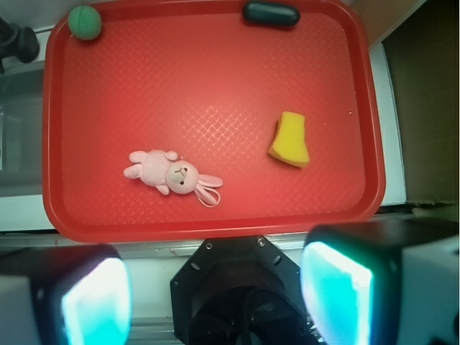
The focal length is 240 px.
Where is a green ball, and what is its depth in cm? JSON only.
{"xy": [85, 21], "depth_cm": 27.8}
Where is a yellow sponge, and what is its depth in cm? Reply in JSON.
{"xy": [290, 140], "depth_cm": 28.2}
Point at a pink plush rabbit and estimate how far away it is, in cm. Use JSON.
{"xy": [167, 171], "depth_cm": 27.4}
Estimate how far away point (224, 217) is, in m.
0.290
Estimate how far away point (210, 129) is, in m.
0.298
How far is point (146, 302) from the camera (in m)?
0.287
